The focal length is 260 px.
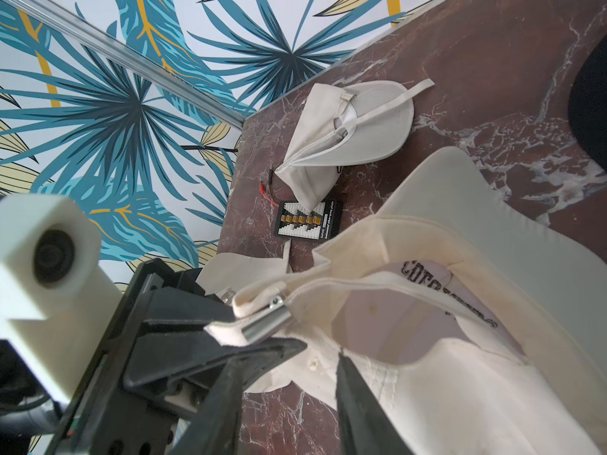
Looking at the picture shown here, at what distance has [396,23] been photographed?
0.437 m

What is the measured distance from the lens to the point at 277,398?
1.386ft

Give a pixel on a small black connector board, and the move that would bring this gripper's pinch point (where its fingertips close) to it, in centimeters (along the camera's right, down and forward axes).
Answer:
(307,223), offset (1.2, -5.7, 34.1)

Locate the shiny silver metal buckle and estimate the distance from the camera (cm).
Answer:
(268, 317), 11.2 cm

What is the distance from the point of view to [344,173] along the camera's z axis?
16.69 inches

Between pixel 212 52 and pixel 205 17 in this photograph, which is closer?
pixel 205 17

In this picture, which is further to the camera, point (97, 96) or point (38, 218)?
point (97, 96)

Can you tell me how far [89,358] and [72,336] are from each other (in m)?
0.019

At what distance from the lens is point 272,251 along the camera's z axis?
0.516m

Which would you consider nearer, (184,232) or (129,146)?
(129,146)

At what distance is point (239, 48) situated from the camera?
540mm

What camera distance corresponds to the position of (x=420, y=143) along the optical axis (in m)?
0.343

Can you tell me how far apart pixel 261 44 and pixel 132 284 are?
1.769 ft

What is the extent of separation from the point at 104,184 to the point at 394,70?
647mm

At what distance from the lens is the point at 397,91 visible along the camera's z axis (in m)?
0.376

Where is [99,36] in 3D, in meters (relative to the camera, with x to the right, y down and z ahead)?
(-0.466, -0.407, 0.545)

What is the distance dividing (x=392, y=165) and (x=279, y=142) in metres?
0.309

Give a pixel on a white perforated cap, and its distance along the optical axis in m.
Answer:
[355, 122], 0.385 m

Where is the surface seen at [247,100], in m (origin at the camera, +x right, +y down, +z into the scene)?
(-0.161, -0.335, 0.706)

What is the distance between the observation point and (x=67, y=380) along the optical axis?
0.105m
